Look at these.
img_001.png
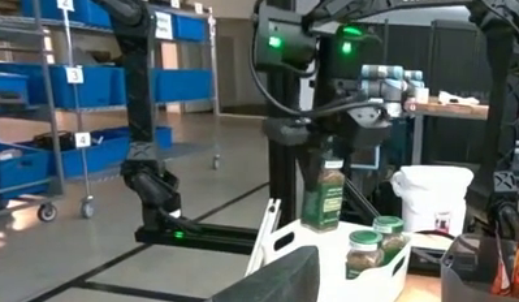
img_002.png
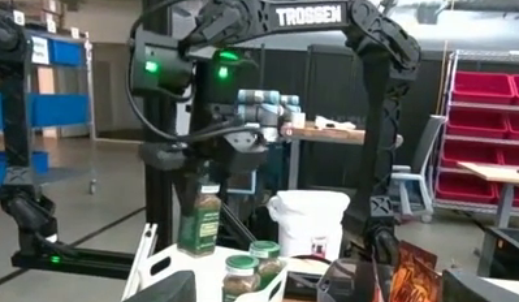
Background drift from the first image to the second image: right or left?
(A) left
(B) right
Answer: (A) left
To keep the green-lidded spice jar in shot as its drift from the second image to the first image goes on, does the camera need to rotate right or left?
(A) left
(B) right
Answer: (B) right
